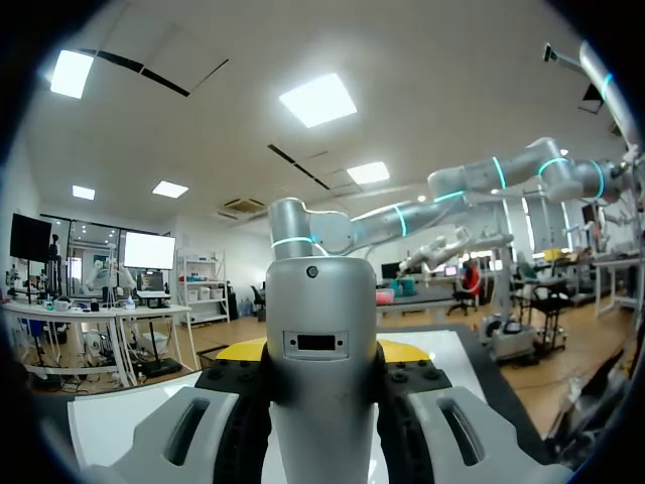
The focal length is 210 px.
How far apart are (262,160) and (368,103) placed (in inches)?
65.59

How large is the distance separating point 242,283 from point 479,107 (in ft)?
19.677

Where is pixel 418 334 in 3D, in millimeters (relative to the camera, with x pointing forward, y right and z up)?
(651, 317, -294)

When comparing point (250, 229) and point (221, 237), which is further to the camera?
point (250, 229)

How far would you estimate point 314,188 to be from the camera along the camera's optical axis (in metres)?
3.864

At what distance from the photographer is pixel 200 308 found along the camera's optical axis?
414.3cm

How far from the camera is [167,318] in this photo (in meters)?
1.729

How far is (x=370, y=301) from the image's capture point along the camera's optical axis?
85mm

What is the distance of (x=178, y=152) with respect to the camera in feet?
6.961

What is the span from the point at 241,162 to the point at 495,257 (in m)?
3.430

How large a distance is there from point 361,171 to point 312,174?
2.601ft

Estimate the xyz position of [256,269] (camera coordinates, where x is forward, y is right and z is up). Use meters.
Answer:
(5.653, -1.951, -0.560)

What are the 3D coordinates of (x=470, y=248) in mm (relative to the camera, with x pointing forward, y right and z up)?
(1452, 1155, 7)

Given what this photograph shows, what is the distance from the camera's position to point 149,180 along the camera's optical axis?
8.245ft

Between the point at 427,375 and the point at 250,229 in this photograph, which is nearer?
the point at 427,375

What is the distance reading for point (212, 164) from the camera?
2613mm

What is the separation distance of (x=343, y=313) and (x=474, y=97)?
8.698 feet

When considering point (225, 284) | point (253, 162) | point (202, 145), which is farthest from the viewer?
point (225, 284)

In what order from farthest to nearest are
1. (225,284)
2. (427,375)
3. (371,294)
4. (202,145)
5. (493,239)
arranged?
1. (225,284)
2. (202,145)
3. (493,239)
4. (371,294)
5. (427,375)

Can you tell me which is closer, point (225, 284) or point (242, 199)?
point (242, 199)

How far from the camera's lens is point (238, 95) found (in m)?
1.513

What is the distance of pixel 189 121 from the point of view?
1663 mm

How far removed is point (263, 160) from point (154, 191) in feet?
7.134
